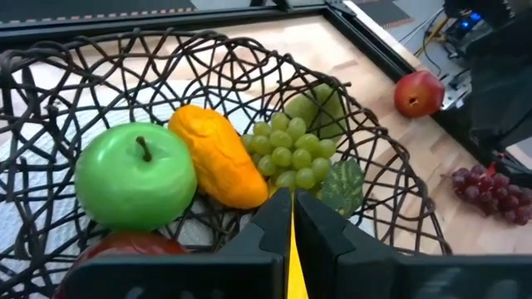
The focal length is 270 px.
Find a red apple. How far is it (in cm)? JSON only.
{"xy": [420, 90], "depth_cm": 44.1}
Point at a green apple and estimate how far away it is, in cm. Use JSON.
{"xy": [135, 182], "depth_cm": 17.1}
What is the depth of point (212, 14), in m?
0.424
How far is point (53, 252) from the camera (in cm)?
18.5
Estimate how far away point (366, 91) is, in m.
0.487
